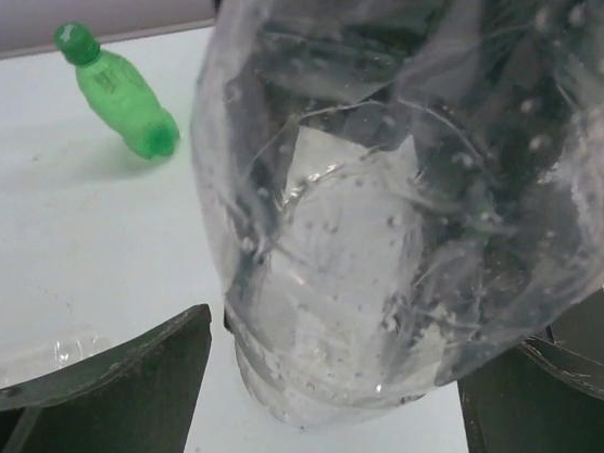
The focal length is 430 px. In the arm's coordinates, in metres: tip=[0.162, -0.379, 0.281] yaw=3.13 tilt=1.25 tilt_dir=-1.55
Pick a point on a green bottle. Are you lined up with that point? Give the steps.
Green bottle: at (116, 92)
Where the gripper would land if lowered straight down: (367, 383)
Gap right in the image ≈ -0.234 m
Gap up in the image ≈ 0.270 m
Image right, in the arm's axes = (cos(yaw), sin(yaw)) = (cos(3.13), sin(3.13)) = (-1.000, 0.012)
Image up, in the arm's axes = (-sin(yaw), cos(yaw)) = (-0.012, -1.000)
Move = gap right · image right + gap up · image up = -0.234 · (-1.000, 0.012) + 0.270 · (-0.012, -1.000) = (0.231, -0.273) m
Target = tip + move = (0.162, -0.379) + (0.231, -0.273) = (0.393, -0.652) m
Distance to move = √(0.231² + (-0.273)²) = 0.358 m
Lined up (within 0.02 m)? 0.358 ≥ 0.02, so no
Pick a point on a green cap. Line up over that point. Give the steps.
Green cap: at (73, 38)
Where the gripper would land if lowered straight down: (367, 383)
Gap right in the image ≈ -0.236 m
Gap up in the image ≈ 0.274 m
Image right, in the arm's axes = (cos(yaw), sin(yaw)) = (cos(3.13), sin(3.13)) = (-1.000, 0.012)
Image up, in the arm's axes = (-sin(yaw), cos(yaw)) = (-0.012, -1.000)
Move = gap right · image right + gap up · image up = -0.236 · (-1.000, 0.012) + 0.274 · (-0.012, -1.000) = (0.233, -0.277) m
Target = tip + move = (0.162, -0.379) + (0.233, -0.277) = (0.395, -0.656) m
Distance to move = √(0.233² + (-0.277)²) = 0.362 m
Lined up before moving (within 0.02 m)? 0.362 ≥ 0.02, so no
